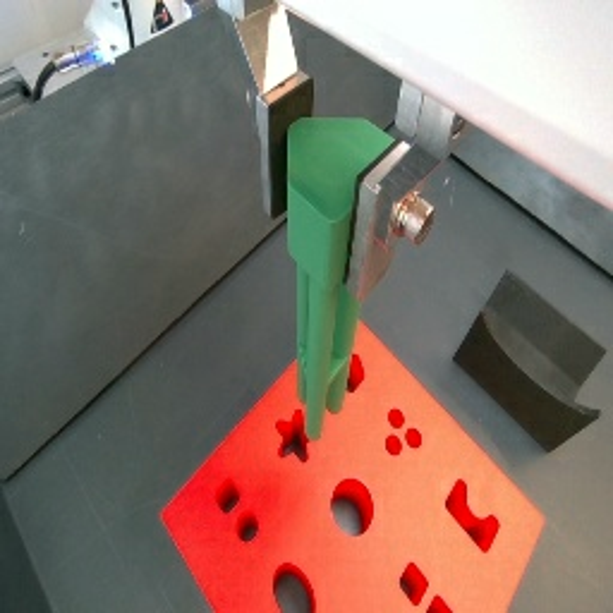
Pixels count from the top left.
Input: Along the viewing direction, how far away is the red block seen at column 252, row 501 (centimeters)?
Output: The depth is 30.8 centimeters.
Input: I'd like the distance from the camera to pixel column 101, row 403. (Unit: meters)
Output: 0.390 meters, roughly.
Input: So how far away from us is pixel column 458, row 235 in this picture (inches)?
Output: Around 20.2 inches.
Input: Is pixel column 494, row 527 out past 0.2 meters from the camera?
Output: yes
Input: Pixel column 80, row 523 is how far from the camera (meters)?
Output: Somewhere near 0.340 meters.
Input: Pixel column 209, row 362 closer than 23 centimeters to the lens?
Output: no
